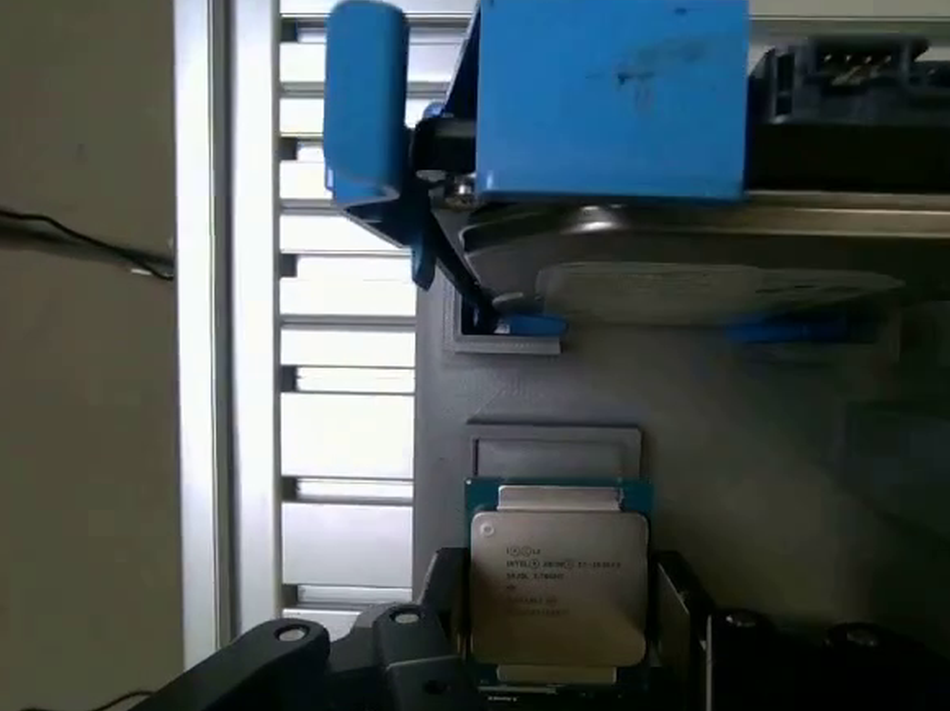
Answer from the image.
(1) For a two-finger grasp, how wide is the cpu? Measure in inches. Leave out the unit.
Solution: 1.5
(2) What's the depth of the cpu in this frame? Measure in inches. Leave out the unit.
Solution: 5.4
